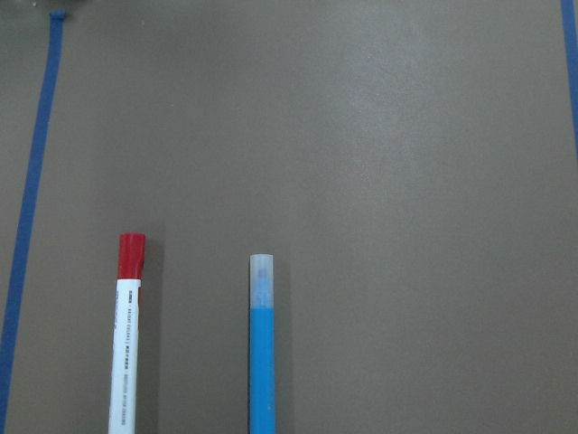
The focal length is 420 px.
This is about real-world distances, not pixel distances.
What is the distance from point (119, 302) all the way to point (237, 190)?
4.27 inches

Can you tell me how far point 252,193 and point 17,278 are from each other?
172mm

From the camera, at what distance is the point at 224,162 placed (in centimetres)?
30.5

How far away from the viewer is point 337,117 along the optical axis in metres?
0.312

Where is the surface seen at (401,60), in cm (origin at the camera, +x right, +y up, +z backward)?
(8.7, 12.0, -32.2)

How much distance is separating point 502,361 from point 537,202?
0.114 metres

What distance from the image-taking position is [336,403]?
270 mm

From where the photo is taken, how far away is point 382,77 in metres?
0.319

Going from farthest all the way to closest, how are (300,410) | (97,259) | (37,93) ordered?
(37,93)
(97,259)
(300,410)

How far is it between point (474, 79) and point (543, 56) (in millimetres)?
59

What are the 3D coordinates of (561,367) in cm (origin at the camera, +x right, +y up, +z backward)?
(18.0, -10.1, -27.4)

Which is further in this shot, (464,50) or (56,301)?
(464,50)

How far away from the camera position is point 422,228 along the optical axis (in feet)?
0.965

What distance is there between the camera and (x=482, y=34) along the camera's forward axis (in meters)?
0.327

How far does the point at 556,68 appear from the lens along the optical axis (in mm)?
321

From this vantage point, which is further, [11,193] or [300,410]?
[11,193]

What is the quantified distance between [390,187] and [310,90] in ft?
0.312

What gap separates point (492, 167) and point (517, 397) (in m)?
0.157

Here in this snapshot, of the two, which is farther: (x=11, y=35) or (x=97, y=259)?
(x=11, y=35)

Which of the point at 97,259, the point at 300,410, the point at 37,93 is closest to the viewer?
the point at 300,410

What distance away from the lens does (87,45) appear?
0.324 meters

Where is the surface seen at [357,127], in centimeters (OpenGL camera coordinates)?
(5.1, 6.5, -31.0)

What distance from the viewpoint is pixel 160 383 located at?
0.894 feet
